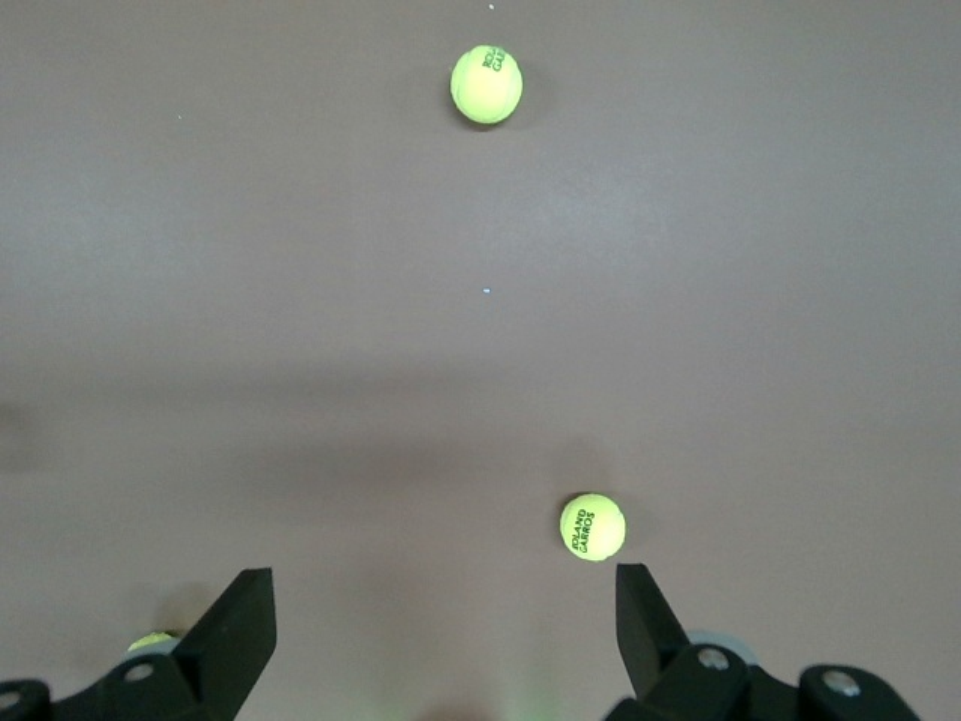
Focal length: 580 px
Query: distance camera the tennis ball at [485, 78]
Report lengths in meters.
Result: around 0.534 m
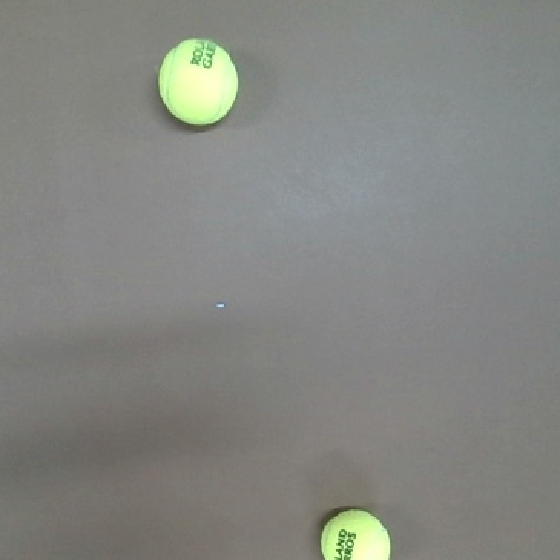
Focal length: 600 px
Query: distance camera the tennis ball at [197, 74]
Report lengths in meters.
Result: around 0.488 m
